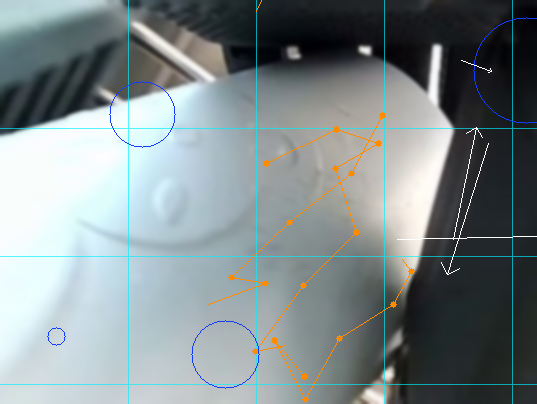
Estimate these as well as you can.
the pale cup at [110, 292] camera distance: 0.06 meters
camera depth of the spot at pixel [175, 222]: 0.07 meters
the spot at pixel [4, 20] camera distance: 0.07 meters
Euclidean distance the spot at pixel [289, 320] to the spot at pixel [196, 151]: 0.03 meters
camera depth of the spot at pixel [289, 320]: 0.07 meters
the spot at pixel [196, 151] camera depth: 0.07 meters
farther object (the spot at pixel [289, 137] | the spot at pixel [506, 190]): the spot at pixel [289, 137]
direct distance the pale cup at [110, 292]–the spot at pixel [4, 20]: 0.04 meters
